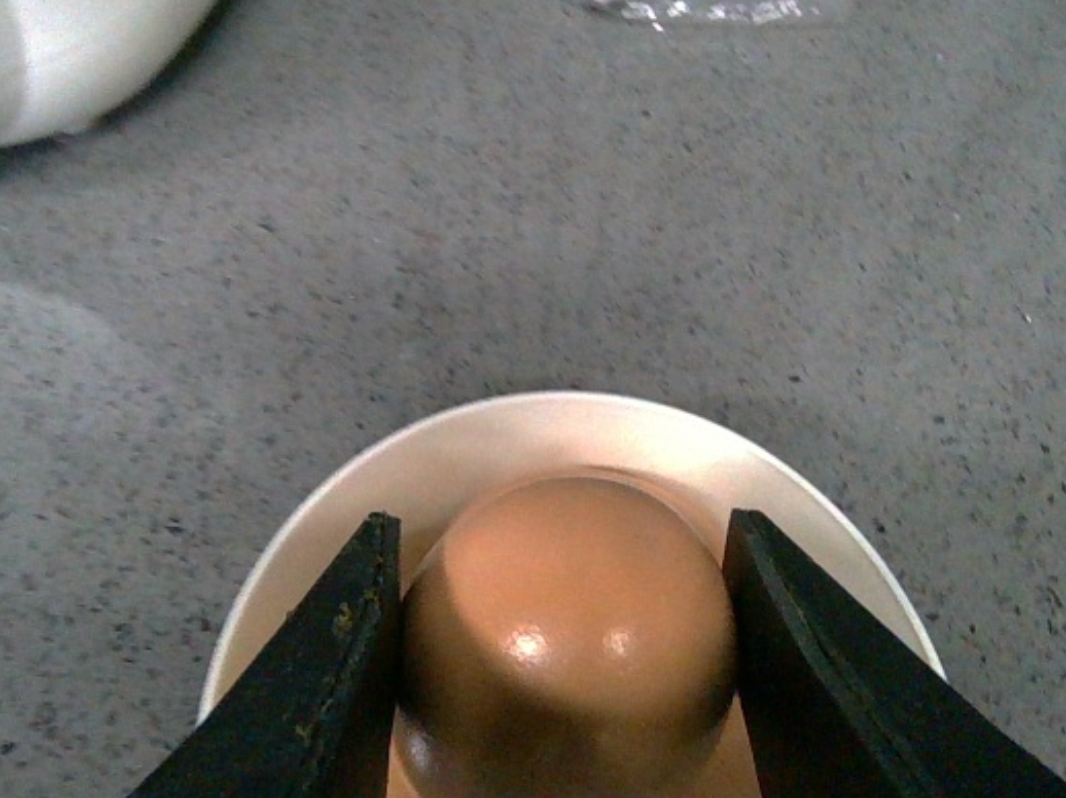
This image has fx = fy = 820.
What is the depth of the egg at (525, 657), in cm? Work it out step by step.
Real size: about 3.6 cm
Edge pixels: (402, 657), (733, 657)
Apparent size = 733 - 402 = 331 px
Distance from the camera = focal length * real size / apparent size = 820 * 3.6 / 331 = 8.9 cm
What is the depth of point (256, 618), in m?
0.137
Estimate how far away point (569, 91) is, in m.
0.276
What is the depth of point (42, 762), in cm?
16.9
